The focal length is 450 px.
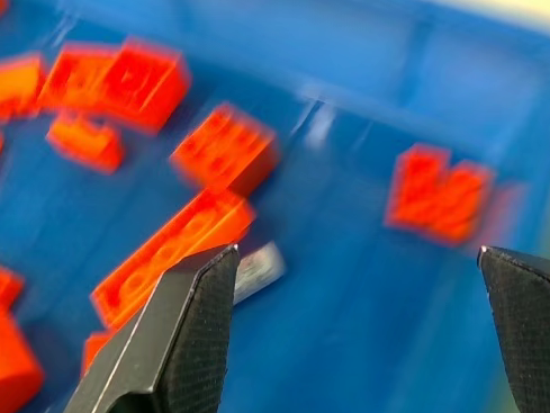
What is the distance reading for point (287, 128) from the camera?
0.684ft

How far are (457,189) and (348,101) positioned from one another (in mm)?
66

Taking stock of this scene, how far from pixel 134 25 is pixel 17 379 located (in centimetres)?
18.3

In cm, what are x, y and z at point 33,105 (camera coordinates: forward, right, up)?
(22.3, -11.8, 4.9)

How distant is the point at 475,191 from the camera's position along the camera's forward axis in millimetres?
175

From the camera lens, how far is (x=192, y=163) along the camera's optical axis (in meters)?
0.188

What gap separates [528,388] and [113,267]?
0.160 metres

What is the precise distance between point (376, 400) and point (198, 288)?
4.18 inches

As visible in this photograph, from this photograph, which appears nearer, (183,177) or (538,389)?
(538,389)

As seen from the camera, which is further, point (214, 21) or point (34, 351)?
point (214, 21)

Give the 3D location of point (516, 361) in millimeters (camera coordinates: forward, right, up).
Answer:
(80, 46, -30)

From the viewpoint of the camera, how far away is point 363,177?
0.194m

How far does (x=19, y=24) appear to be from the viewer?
26.0 centimetres

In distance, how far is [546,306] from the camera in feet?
0.235

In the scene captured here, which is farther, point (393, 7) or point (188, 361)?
point (393, 7)

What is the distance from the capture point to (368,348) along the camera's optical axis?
0.530ft

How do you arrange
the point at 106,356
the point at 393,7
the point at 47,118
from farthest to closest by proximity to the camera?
the point at 47,118 > the point at 393,7 > the point at 106,356

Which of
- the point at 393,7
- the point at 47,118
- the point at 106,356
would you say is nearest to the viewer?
the point at 106,356

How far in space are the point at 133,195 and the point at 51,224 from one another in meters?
0.038

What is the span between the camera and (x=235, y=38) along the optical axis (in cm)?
22.7

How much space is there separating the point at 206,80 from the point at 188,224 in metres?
0.083

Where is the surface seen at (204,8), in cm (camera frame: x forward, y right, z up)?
(22.8, -3.5, 9.9)

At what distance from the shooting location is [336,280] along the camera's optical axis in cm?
17.5
